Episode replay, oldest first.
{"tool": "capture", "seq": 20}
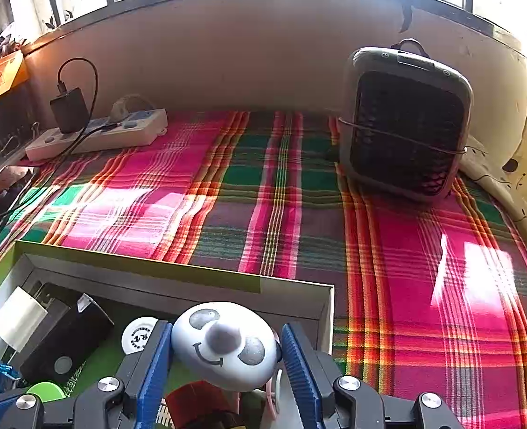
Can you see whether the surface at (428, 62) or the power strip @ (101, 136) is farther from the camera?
Probably the power strip @ (101, 136).
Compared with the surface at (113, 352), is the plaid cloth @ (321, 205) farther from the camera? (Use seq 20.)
Yes
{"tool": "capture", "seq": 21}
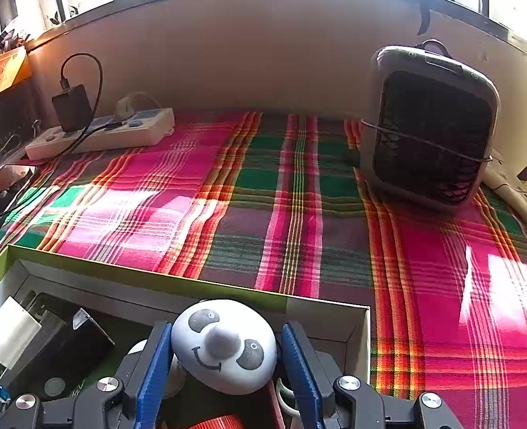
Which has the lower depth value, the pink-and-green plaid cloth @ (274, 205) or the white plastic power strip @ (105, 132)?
The pink-and-green plaid cloth is closest.
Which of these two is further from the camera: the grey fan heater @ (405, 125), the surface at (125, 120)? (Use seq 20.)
It's the surface at (125, 120).
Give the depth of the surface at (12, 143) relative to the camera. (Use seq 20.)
Maybe 42.9 cm.
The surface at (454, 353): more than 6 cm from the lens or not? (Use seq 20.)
Yes
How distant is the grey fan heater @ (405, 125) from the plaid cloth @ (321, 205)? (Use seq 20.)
About 10.4 cm, straight-line.
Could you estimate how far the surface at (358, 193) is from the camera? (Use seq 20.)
The surface at (358, 193) sits about 26.4 cm away.
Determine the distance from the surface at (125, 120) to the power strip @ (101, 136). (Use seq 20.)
That's roughly 4.5 cm.
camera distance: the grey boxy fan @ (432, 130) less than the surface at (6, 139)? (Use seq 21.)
Yes
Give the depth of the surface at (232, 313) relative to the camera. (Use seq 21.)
11.2 cm, roughly.
